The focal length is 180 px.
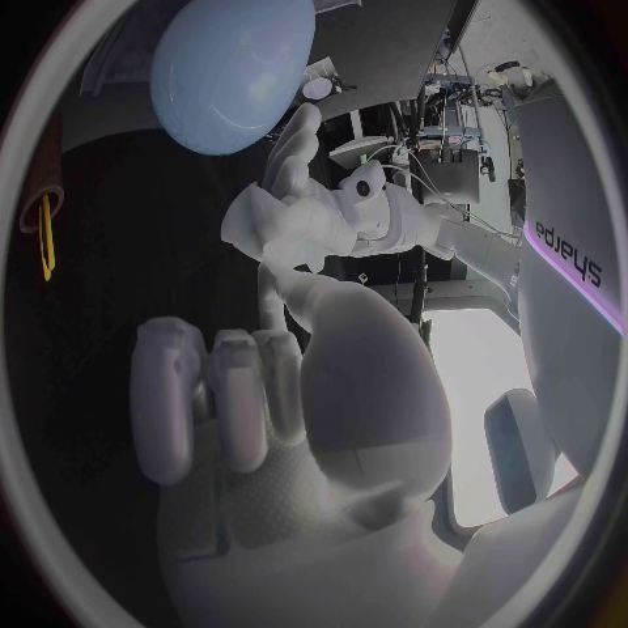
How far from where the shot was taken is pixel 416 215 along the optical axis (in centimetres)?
30.7

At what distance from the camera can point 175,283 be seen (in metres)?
0.524

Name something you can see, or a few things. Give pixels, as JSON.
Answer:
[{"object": "balloon", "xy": [233, 72]}]

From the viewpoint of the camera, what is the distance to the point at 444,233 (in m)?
0.348

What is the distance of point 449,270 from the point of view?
224.6 cm

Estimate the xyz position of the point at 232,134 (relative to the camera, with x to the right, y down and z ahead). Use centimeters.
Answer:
(-8.2, -15.4, 13.9)

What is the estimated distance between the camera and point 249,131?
149 mm

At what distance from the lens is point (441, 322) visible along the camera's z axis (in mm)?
1782

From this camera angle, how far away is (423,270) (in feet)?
1.993

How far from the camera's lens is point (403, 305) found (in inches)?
91.09
